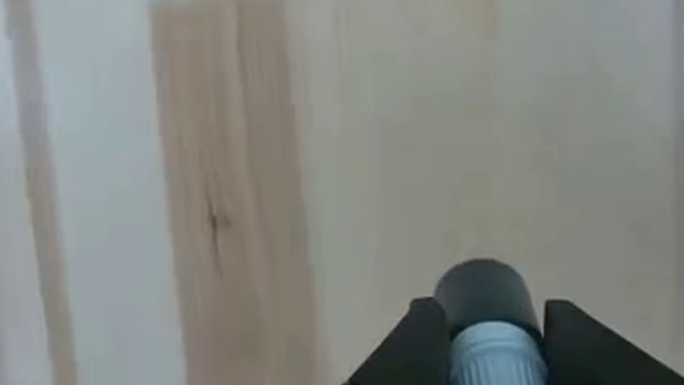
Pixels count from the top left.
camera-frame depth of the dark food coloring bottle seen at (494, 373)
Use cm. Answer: 8.6 centimeters
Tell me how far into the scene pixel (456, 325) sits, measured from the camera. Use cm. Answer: 9.5 centimeters
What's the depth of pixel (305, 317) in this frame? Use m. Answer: 0.175 meters
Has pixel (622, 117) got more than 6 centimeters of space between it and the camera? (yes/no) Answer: yes
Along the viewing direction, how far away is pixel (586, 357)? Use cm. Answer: 7.8 centimeters
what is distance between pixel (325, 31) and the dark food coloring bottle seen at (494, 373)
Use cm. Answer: 10.4 centimeters
